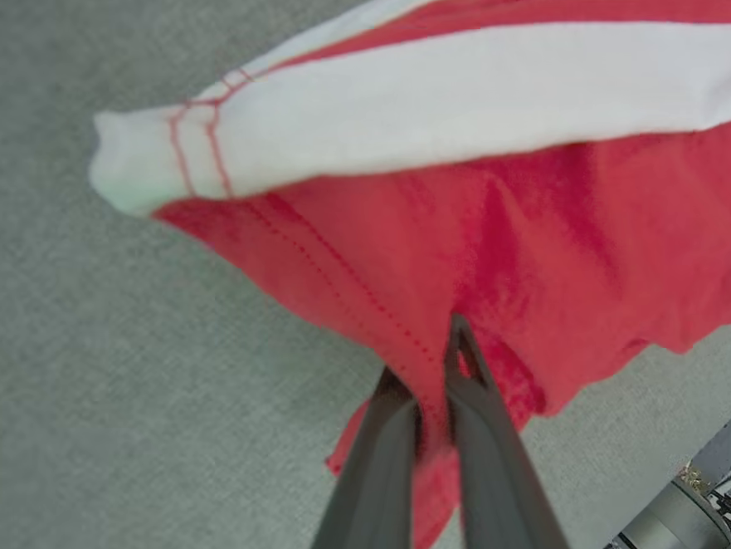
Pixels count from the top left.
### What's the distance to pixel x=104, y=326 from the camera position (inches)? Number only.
4.8

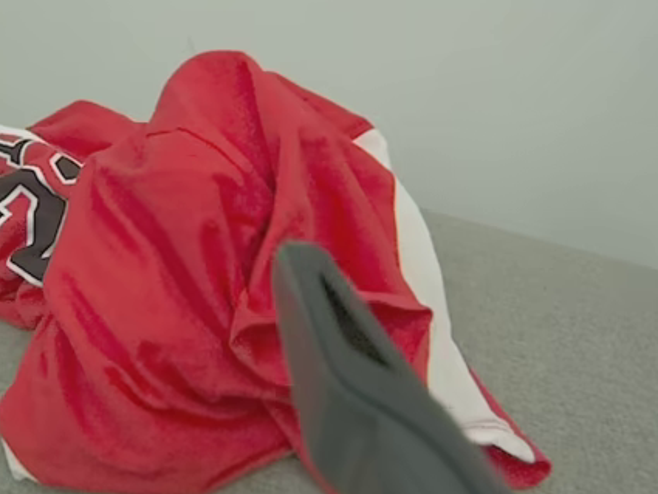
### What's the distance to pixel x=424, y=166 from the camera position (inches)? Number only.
28.8

